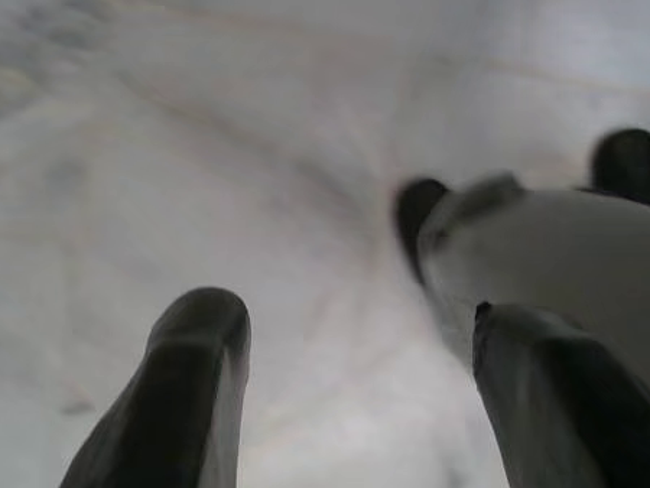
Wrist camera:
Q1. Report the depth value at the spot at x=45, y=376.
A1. 64.5 centimetres or so.

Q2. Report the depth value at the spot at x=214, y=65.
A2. 59.7 centimetres or so.

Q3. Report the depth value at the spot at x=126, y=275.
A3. 62.4 centimetres or so.

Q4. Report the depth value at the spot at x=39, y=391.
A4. 65.0 centimetres or so.

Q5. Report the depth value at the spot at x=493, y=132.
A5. 60.4 centimetres or so.

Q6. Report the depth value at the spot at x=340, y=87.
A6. 60.0 centimetres or so.

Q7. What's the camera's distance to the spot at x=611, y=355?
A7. The spot at x=611, y=355 sits about 7.7 centimetres away.

